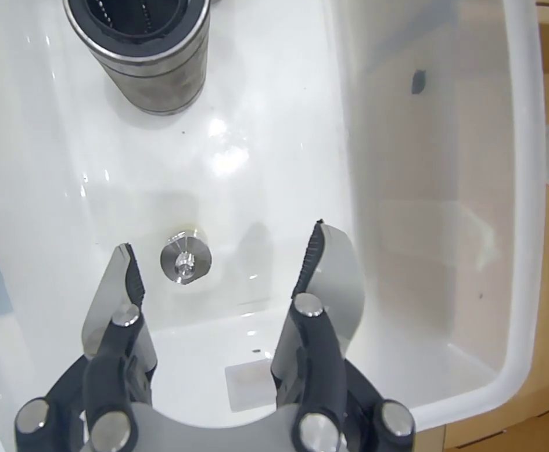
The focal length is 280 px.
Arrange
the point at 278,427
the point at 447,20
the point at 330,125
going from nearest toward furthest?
the point at 278,427
the point at 447,20
the point at 330,125

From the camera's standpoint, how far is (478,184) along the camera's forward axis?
117 mm

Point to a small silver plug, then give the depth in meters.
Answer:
[184, 260], 0.125 meters

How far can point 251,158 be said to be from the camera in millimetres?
175

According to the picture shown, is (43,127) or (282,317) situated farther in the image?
(282,317)

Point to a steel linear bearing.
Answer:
[138,29]

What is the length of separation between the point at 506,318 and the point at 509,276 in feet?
0.06

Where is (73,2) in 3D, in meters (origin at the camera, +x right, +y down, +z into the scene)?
(-0.068, -0.078, 0.084)

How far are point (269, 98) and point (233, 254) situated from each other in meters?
0.10

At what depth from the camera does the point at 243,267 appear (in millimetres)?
182

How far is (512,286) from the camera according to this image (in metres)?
0.11

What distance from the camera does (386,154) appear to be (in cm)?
16.3

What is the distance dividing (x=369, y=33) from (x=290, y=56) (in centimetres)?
4.4

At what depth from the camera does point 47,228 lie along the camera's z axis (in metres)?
0.13

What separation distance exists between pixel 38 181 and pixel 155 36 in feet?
0.34

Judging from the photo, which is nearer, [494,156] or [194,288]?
[494,156]

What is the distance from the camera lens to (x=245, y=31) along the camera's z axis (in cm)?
16.5

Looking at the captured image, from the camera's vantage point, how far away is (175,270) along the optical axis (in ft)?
0.41

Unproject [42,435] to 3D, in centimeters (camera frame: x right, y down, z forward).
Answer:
(-5.3, 4.9, 5.1)
